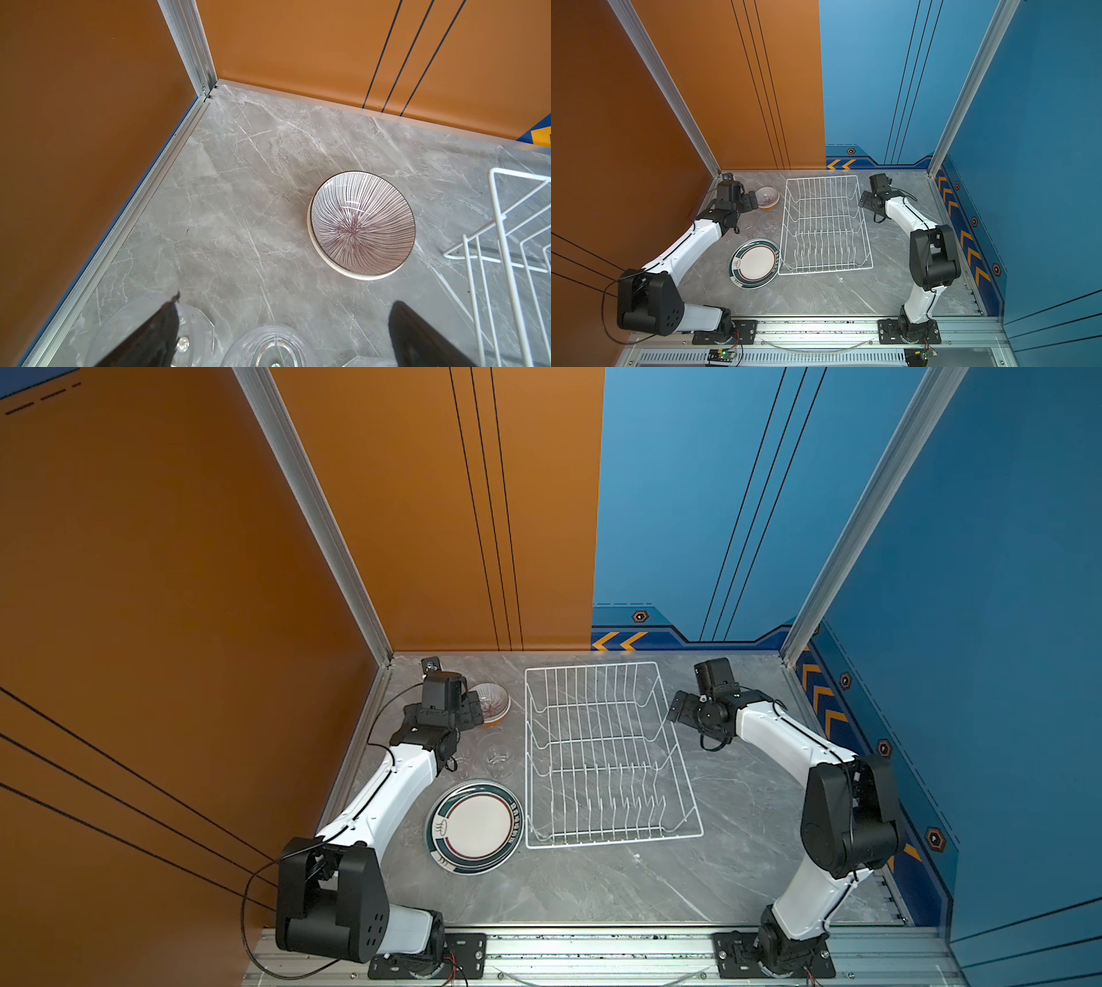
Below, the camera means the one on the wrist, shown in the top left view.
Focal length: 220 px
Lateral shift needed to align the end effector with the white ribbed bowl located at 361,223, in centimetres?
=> 10.4cm right.
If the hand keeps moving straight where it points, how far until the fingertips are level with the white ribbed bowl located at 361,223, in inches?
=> 6.9in.
